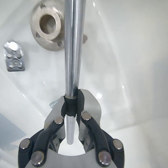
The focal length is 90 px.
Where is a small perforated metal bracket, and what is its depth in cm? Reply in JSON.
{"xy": [14, 57], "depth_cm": 13.3}
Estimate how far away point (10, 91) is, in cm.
17.6
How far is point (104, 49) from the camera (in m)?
0.12
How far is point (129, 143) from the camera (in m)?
0.23
